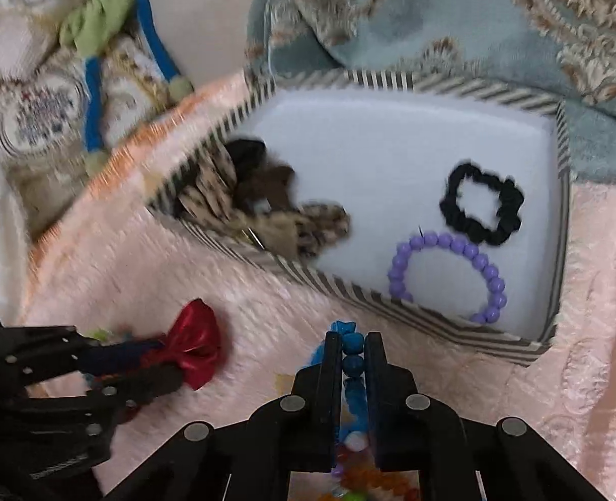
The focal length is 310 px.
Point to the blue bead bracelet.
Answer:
(355, 362)

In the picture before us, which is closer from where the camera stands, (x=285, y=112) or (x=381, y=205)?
(x=381, y=205)

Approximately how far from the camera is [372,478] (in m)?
0.11

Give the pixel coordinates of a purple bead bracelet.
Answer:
[449, 279]

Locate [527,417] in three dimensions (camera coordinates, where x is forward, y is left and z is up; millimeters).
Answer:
(106, -104, -81)

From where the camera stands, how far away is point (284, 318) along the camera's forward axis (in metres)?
0.19

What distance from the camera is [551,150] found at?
0.19 m

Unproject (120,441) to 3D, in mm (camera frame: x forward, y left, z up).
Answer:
(160, 140, -132)

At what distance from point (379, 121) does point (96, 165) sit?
54.6 centimetres

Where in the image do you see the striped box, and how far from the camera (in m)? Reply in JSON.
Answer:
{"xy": [443, 321], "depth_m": 0.126}

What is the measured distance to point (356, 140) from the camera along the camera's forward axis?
0.887 ft

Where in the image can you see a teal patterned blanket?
(545, 7)

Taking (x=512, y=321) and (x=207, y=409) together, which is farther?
(x=207, y=409)

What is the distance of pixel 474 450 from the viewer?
0.177 feet

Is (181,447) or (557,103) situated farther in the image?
(557,103)

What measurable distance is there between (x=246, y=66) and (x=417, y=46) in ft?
0.81

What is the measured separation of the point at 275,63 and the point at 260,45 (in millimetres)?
54

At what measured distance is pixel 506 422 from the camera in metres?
0.06

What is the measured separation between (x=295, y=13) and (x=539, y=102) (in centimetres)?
31.3

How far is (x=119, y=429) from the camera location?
0.17 metres

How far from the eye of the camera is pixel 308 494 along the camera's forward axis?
0.382 ft

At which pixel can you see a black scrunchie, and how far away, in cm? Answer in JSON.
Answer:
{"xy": [482, 204], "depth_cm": 18.5}
